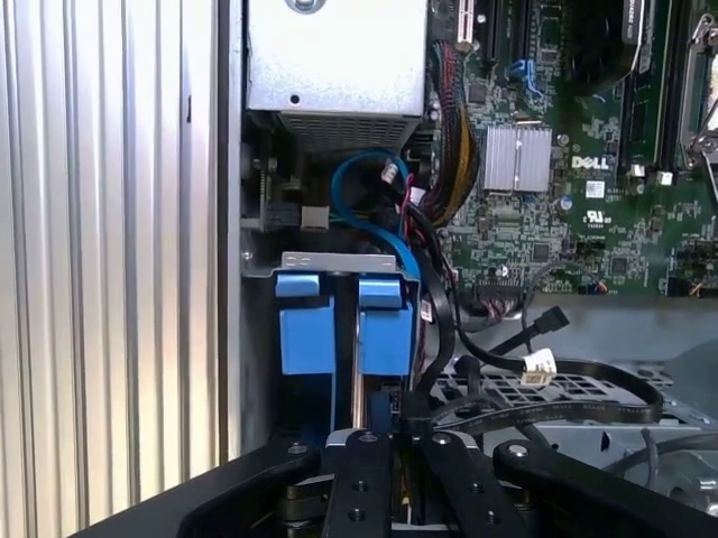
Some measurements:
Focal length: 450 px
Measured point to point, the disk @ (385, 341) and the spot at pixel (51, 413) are 29.9 centimeters apart.
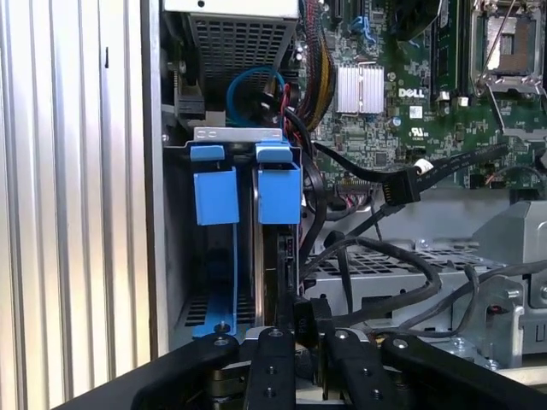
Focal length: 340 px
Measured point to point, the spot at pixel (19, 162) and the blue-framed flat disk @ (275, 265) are 26.5 centimeters apart.
